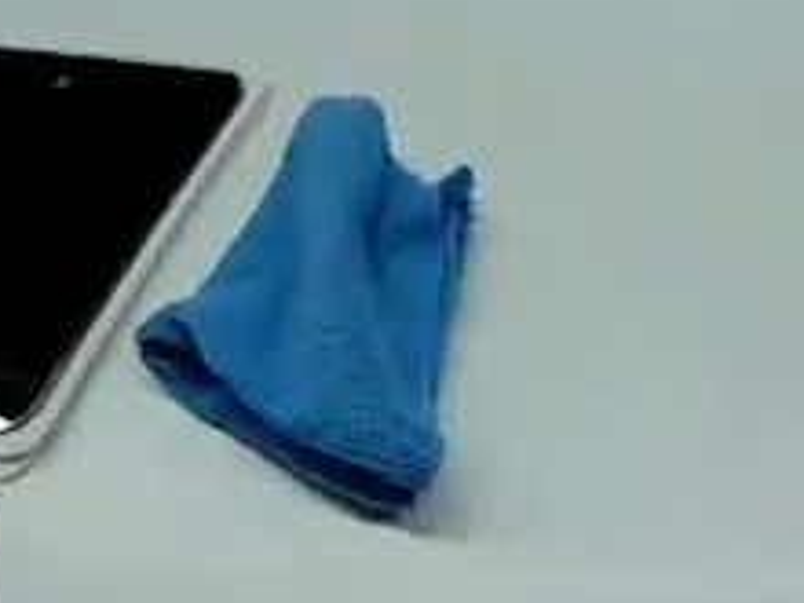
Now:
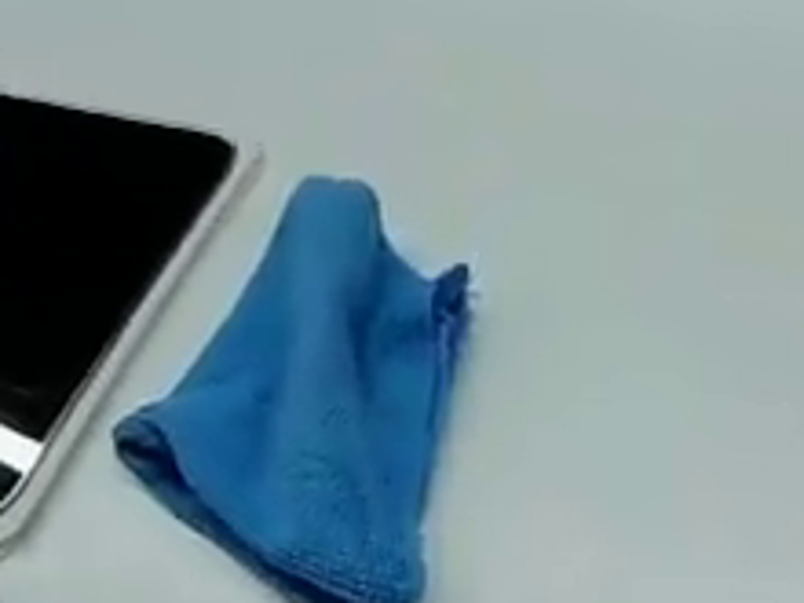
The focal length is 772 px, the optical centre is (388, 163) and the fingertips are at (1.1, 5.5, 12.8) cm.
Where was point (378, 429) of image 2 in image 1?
[391, 317]
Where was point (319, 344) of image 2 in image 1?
[333, 241]
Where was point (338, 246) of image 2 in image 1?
[348, 156]
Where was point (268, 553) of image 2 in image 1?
[288, 427]
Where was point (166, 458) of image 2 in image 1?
[188, 352]
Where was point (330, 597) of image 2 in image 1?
[350, 469]
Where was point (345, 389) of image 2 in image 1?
[359, 280]
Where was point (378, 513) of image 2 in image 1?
[395, 383]
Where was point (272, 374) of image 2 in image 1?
[288, 270]
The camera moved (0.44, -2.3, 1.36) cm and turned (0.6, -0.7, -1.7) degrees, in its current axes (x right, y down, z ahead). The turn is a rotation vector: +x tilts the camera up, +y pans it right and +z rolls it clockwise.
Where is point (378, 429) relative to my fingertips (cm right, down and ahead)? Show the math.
In image 1: (391, 317)
Lens distortion: too large to triangulate
Estimated depth ≈ 18.0 cm
Right of the camera ≈ -0.2 cm
Down from the camera ≈ 6.5 cm
Offset = (right, down, depth) - fingertips = (-0.2, 6.5, 18.0) - (1.1, 5.5, 12.8) = (-1.3, 1.0, 5.2) cm
Would the fingertips close on that exact spot? no
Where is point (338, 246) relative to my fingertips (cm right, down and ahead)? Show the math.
In image 1: (348, 156)
Lens distortion: small
Corrected for the turn = (348, 156) rotated by (-0.6, 0.7, 1.7) degrees = (358, 163)
Disparity in y = 163 - 246 = -83 px
Pixels from centre = 163 - 163 = 0 px
Depth = (focal length × move down - pixels from centre × move ahead) / disparity = (772 × (-2.3) - 0 × 1.36) / (-83) = (-1775.6 - 0) / (-83) = -1775.6 / (-83) = 21.4 cm
Right of the camera = (x - centre x) × depth / focal length = (338 - 388) × 21.4 / 772 = -1.4 cm
Down from the camera = (y - centre y) × depth / focal length = (246 - 163) × 21.4 / 772 = 2.3 cm
Offset = (right, down, depth) - fingertips = (-1.4, 2.3, 21.4) - (1.1, 5.5, 12.8) = (-2.5, -3.2, 8.6) cm
Would the fingertips close on that exact spot? no
